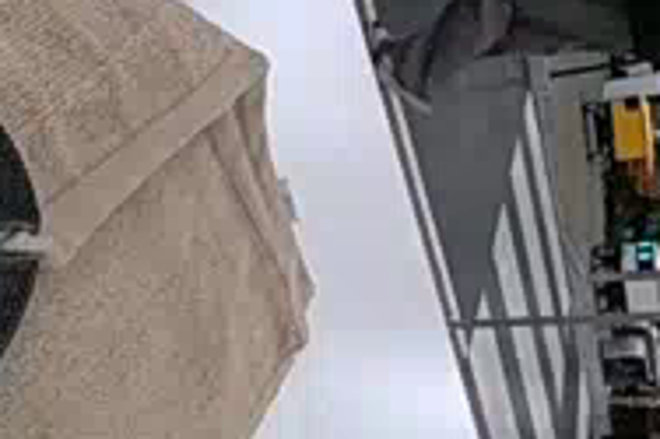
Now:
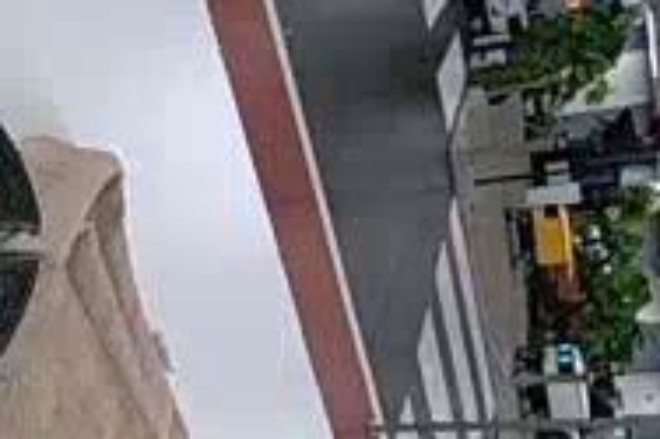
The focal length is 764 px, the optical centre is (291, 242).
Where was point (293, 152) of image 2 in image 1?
hidden
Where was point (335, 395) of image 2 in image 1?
hidden
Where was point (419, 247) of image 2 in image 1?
[492, 144]
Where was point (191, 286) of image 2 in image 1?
[306, 138]
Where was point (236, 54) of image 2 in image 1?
out of view
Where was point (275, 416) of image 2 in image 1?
[388, 278]
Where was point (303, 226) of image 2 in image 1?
hidden
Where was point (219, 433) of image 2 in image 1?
[339, 290]
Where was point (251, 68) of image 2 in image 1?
out of view
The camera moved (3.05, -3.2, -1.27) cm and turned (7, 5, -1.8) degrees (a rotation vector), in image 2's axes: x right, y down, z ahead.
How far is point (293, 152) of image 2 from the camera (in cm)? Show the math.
Same point in image 1: hidden, so can't triangulate
Estimated depth ≈ 315.0 cm
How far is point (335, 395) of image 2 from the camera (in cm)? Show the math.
Same point in image 1: hidden, so can't triangulate
Estimated depth ≈ 333.7 cm
